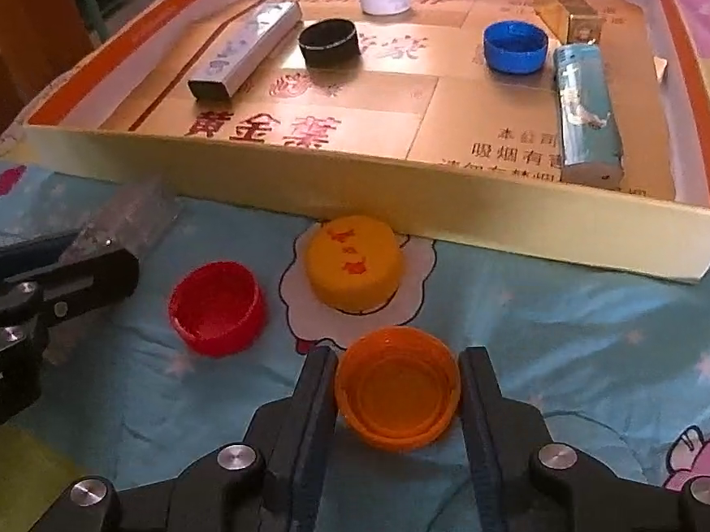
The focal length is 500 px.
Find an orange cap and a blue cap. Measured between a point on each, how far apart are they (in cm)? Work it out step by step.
Orange cap: at (395, 380), depth ≈ 11.8 cm
Blue cap: at (513, 43), depth ≈ 22.2 cm
Gap in the image plane ≈ 13.6 cm
Depth gap = 22.2 − 11.8 = 10.4 cm
Distance = √(gap in the image plane² + depth gap²) = √(13.6² + 10.4²) = 17.1 cm
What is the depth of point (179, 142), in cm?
16.3
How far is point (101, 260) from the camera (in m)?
0.14
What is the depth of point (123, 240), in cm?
15.9
